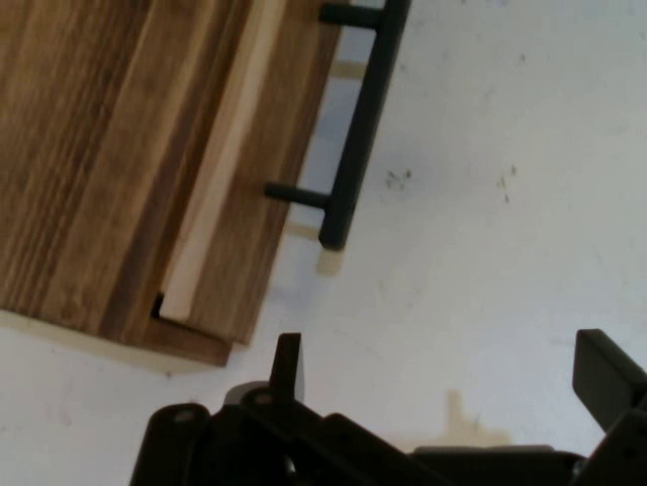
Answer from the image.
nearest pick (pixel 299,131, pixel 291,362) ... Pixel 291,362
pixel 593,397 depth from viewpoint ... 0.159 meters
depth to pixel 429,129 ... 0.442 meters
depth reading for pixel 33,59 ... 0.355 meters
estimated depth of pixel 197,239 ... 0.323 meters
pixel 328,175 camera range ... 0.449 meters
